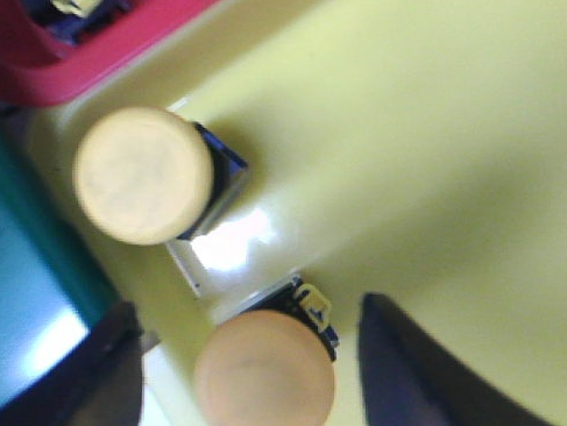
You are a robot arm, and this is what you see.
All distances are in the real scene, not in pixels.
### Work out how far the spot at pixel (7, 217) is from the spot at pixel (5, 228). Use a full sentence.
The distance of the spot at pixel (7, 217) from the spot at pixel (5, 228) is about 0.3 centimetres.

### distance from camera to the spot at pixel (325, 404)? Use a full sentence.
Looking through the camera, the spot at pixel (325, 404) is about 15.6 centimetres away.

### Not the pixel distance, the real one: how far is the spot at pixel (366, 101) from the spot at pixel (325, 404)? Use a full sentence.
A string stretched from the spot at pixel (366, 101) to the spot at pixel (325, 404) would measure 12.0 centimetres.

### How far back from the lens is the spot at pixel (5, 34)? Use a full sentence.
From the lens, the spot at pixel (5, 34) is about 21.3 centimetres away.

### Quick one: depth of the spot at pixel (5, 228)? Use a full sentence.
The estimated depth of the spot at pixel (5, 228) from the camera is 16.4 centimetres.

### I'd like to know which is nearer the camera: the spot at pixel (366, 101) or the spot at pixel (7, 217). Use a full sentence.
Comparing the spot at pixel (366, 101) and the spot at pixel (7, 217), the smaller distance from the camera belongs to the spot at pixel (7, 217).

### What is the distance between the camera and the spot at pixel (526, 343)? Use a full sentence.
The spot at pixel (526, 343) sits 22.5 centimetres from the camera.

### Tell me if the spot at pixel (164, 32) is nearer to the camera than 10 centimetres. Return a boolean.
False

